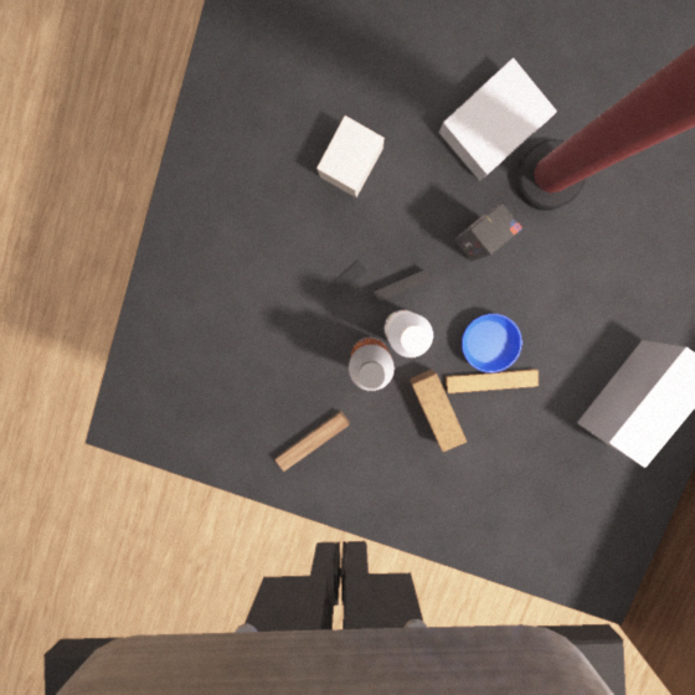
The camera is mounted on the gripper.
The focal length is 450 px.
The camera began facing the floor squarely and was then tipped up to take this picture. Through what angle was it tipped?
7 deg.
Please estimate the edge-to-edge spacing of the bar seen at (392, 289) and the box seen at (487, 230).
5.9 centimetres.
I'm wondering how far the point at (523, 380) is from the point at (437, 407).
13.5 centimetres.
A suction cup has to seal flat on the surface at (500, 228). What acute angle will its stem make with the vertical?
0 deg.
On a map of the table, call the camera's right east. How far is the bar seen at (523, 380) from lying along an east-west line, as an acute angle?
5 deg.
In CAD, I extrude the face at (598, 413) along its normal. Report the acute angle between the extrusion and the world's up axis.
90 deg.
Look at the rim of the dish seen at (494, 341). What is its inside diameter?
7.9 centimetres.
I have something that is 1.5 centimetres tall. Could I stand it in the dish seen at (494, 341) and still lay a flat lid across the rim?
Yes.
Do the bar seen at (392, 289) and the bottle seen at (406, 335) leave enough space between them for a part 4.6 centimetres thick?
No.
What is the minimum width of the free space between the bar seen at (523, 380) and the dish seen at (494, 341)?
0.9 centimetres.
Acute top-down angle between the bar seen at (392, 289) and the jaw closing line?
21 deg.
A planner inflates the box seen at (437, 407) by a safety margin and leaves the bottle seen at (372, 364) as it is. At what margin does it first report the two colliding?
4.0 centimetres.
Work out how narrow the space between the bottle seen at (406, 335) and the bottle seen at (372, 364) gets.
0.8 centimetres.
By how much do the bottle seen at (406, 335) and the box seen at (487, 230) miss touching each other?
11.0 centimetres.
